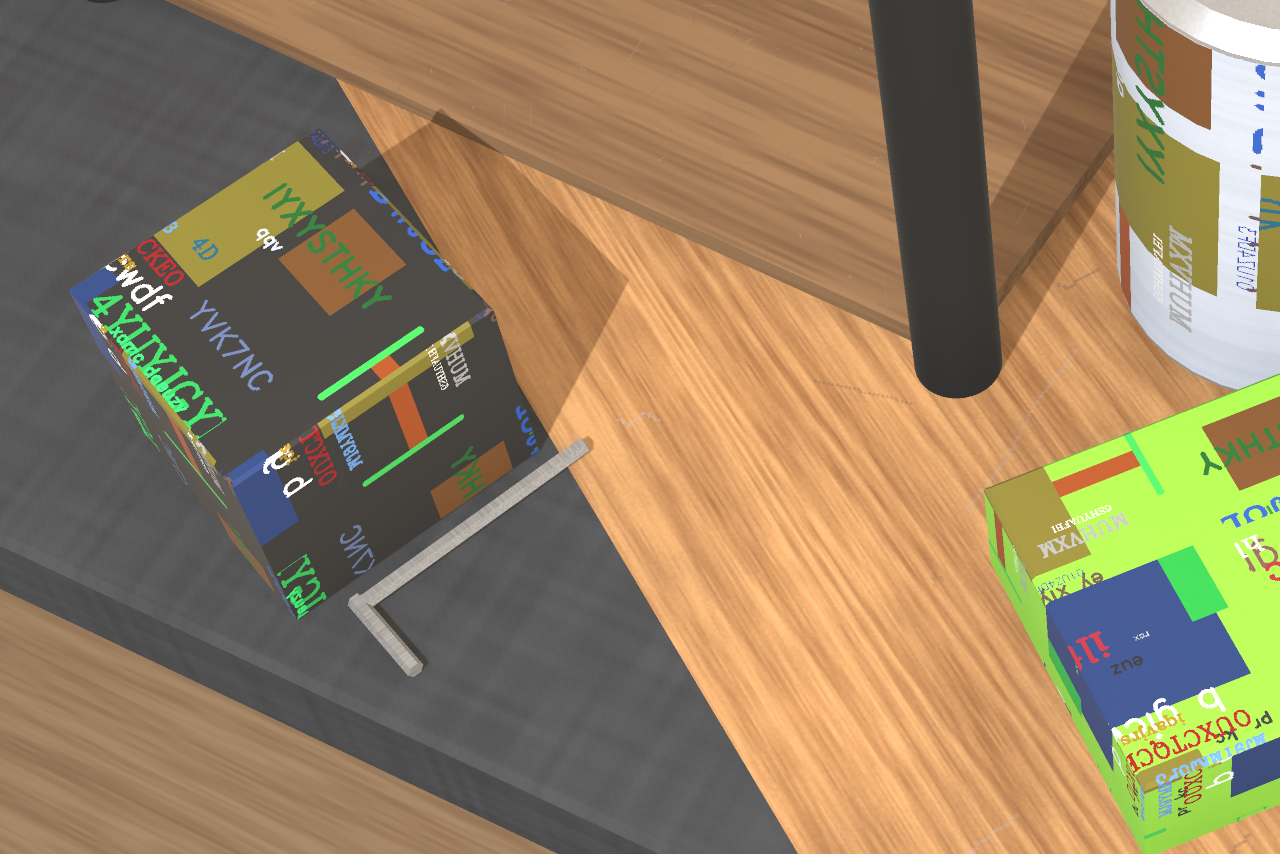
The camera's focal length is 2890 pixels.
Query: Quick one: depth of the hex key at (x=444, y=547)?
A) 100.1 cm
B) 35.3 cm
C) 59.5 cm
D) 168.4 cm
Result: C)
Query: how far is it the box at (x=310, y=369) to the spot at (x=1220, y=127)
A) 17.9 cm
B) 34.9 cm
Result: A)
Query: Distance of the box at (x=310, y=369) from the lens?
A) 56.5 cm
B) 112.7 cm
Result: A)
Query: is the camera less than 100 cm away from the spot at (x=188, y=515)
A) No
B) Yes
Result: B)
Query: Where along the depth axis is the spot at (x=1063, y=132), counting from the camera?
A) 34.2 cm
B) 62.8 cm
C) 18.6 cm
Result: B)
